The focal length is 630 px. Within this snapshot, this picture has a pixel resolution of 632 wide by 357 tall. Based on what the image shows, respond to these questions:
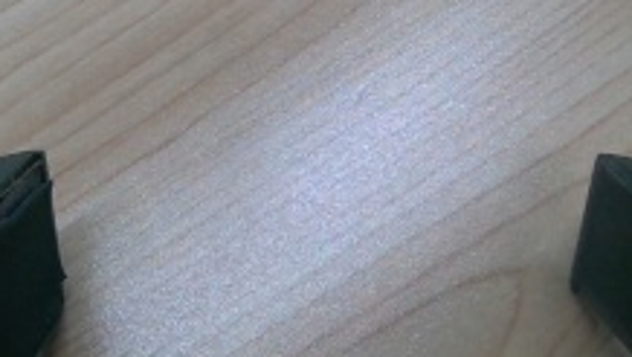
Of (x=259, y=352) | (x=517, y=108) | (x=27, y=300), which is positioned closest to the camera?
(x=27, y=300)

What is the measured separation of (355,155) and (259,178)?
0.02 m

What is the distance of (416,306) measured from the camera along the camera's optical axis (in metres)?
0.10

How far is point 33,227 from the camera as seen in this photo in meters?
0.08

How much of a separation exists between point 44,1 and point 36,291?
68 millimetres

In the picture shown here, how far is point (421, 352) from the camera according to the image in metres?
0.10

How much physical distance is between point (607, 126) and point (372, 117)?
0.144 ft

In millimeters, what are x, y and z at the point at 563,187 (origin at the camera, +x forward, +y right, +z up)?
(114, 44, -2)

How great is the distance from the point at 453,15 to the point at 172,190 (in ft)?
0.22

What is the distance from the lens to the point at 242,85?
4.65 inches

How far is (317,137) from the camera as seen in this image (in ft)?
0.38

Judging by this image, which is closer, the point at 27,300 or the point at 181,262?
the point at 27,300

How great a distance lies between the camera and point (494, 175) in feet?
0.38

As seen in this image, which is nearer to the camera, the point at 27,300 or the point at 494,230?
the point at 27,300

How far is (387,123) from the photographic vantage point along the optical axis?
117 mm

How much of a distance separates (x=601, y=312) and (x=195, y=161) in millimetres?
70

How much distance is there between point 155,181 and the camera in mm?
109

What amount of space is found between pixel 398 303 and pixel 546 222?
0.03 metres

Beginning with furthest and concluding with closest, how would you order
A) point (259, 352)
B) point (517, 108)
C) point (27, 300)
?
point (517, 108) → point (259, 352) → point (27, 300)

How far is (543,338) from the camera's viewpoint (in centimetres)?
10.2

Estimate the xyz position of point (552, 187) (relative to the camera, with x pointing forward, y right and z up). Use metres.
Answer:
(0.114, 0.042, -0.002)

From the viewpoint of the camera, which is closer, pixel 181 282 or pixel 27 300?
pixel 27 300

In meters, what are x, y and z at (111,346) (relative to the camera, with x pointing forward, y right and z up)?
(0.096, -0.032, -0.026)
